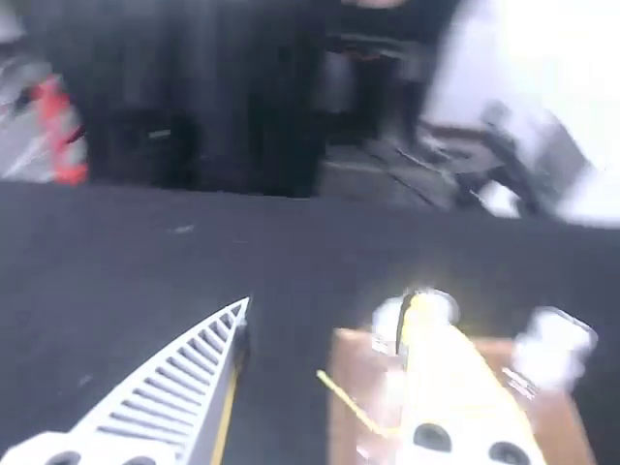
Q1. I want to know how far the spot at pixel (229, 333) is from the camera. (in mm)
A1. I'd estimate 107 mm.

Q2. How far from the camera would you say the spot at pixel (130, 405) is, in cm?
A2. 8.2 cm or so.

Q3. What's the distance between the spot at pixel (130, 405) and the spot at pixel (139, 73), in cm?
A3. 51.4 cm

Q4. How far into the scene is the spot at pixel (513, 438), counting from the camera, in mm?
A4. Somewhere near 75 mm.

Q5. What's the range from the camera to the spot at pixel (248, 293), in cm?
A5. It's roughly 40.2 cm from the lens.

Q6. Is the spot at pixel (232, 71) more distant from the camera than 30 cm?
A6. Yes

